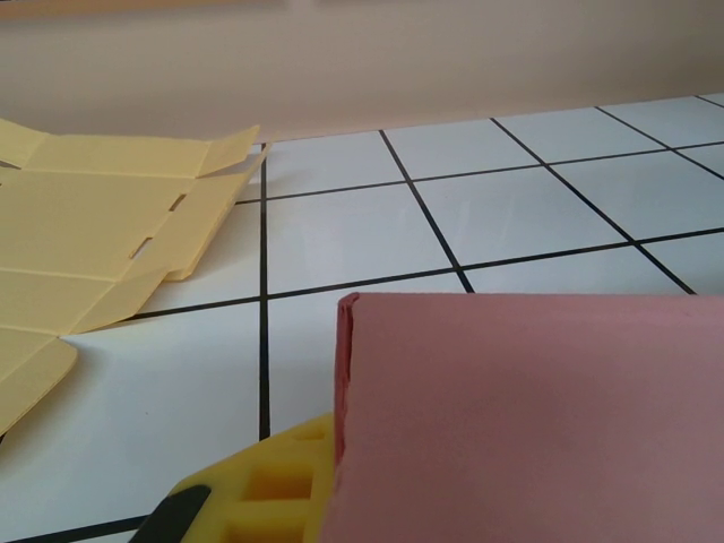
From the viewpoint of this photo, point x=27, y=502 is 15 cm away.
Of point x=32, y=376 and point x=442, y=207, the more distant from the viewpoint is point x=442, y=207.
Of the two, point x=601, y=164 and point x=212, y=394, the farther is point x=601, y=164.
